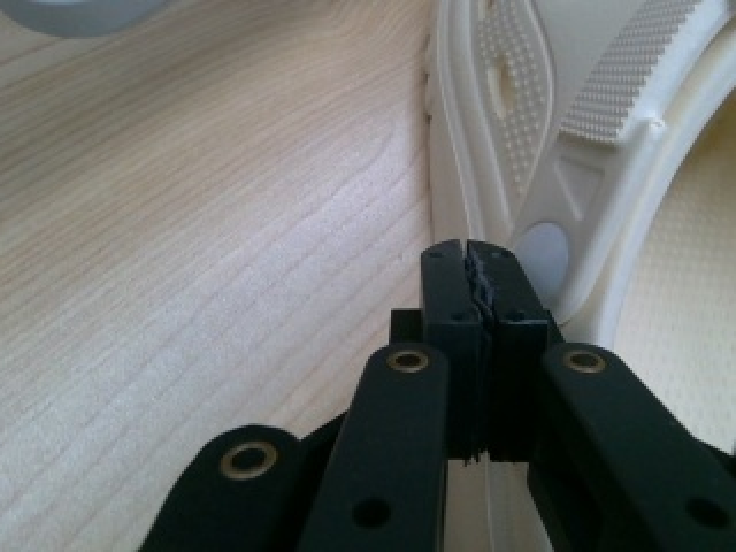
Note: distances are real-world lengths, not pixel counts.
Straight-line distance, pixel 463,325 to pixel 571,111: 4.9 centimetres.
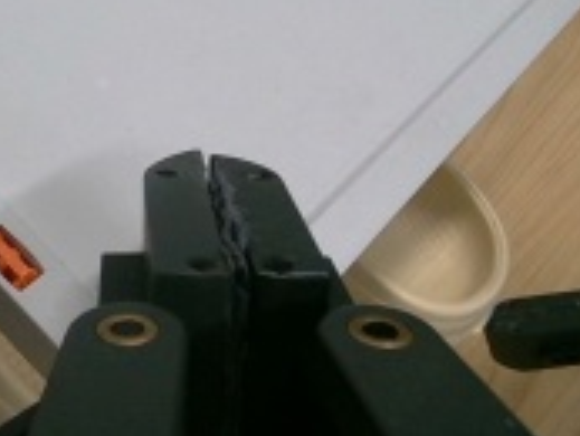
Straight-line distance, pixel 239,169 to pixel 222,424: 3.5 centimetres.
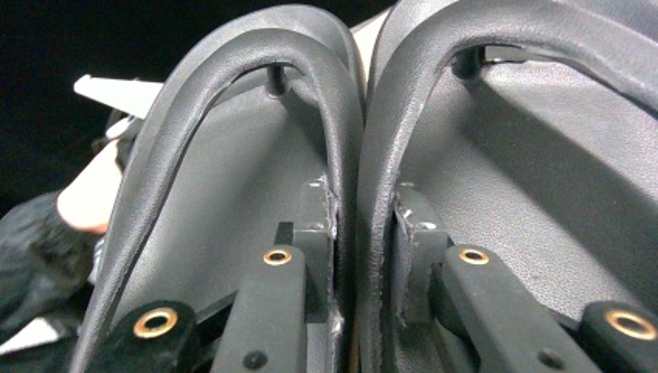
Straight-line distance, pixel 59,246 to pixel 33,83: 94.4 centimetres.
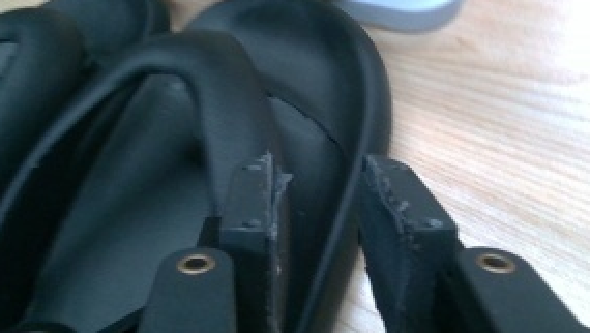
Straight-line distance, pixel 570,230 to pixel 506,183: 2.6 centimetres.
